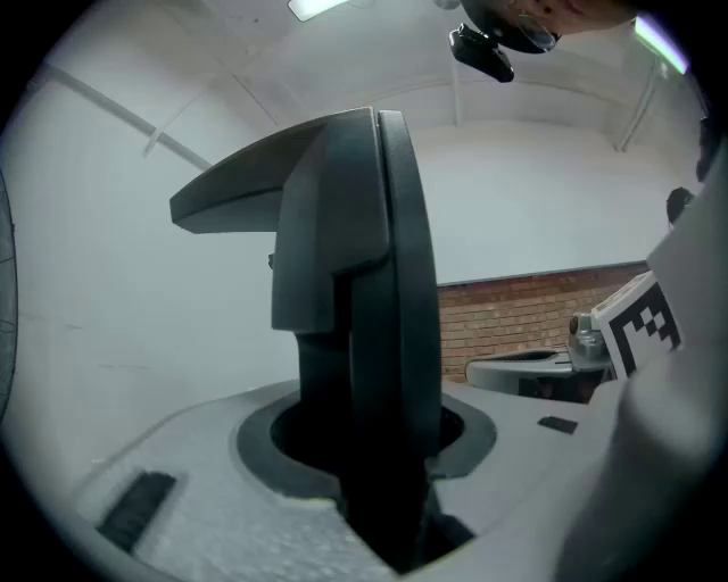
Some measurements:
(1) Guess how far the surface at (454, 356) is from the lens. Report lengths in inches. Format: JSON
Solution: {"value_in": 41.7}
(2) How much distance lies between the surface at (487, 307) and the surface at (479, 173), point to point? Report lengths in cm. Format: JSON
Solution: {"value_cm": 111.3}
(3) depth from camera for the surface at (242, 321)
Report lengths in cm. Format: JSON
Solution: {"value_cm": 102.9}
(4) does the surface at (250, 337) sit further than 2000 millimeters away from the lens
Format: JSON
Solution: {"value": false}
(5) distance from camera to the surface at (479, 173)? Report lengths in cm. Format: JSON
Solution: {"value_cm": 111.9}
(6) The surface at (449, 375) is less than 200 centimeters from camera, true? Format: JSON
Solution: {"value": true}
